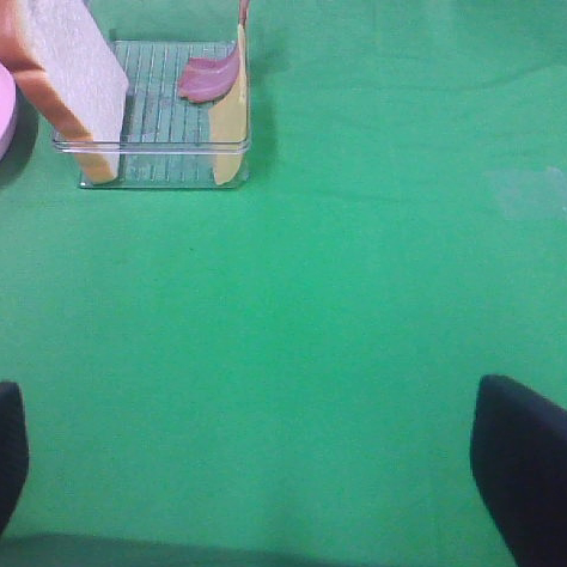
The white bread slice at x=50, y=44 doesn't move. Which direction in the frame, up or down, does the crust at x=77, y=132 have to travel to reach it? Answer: Up
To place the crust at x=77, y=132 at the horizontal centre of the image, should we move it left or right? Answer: Right
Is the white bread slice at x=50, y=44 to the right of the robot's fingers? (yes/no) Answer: No
